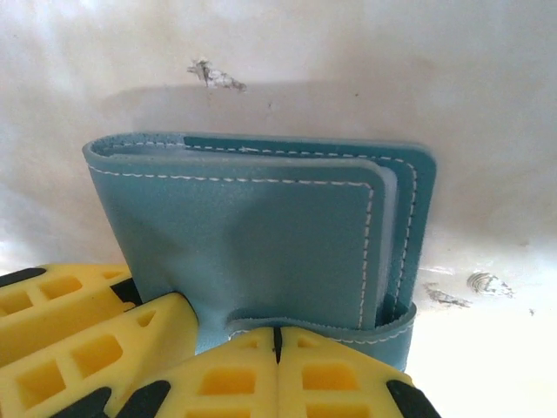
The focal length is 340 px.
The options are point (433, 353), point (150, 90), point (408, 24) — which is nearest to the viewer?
point (408, 24)

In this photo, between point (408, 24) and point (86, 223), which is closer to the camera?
point (408, 24)

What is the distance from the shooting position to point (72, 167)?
0.104m

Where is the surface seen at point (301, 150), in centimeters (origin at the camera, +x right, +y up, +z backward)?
(0.5, 1.4, -7.5)

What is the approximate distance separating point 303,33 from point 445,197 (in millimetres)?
45

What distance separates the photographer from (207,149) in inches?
3.24

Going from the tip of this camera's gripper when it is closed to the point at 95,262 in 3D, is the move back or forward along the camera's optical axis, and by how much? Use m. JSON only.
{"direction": "forward", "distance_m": 0.035}

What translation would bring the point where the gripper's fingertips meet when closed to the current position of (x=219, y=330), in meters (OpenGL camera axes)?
(-0.018, 0.000, -0.009)

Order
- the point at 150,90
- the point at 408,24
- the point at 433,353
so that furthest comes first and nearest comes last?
1. the point at 433,353
2. the point at 150,90
3. the point at 408,24

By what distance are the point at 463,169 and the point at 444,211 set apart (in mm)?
11

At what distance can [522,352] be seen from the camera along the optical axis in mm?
92

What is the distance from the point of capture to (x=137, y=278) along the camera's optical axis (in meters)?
0.100

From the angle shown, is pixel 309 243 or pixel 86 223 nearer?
pixel 309 243

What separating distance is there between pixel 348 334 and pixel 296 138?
0.049 metres

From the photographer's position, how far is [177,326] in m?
0.095

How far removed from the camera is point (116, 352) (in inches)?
3.38

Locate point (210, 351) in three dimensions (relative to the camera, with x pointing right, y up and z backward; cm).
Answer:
(-1.5, -3.0, -7.4)

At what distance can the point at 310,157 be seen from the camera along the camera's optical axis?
0.075m

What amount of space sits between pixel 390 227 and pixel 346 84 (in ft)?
0.100

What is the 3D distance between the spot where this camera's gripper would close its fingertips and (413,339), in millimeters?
40

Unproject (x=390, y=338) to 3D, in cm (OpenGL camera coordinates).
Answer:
(2.7, -3.1, -8.4)

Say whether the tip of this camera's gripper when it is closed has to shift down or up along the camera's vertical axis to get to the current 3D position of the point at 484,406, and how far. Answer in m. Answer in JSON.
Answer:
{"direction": "down", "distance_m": 0.026}

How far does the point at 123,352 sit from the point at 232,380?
3.0 centimetres

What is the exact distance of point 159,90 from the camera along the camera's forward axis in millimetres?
81

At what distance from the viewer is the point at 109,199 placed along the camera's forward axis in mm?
82

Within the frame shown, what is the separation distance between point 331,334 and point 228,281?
2.9 centimetres

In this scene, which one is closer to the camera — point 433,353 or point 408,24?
point 408,24
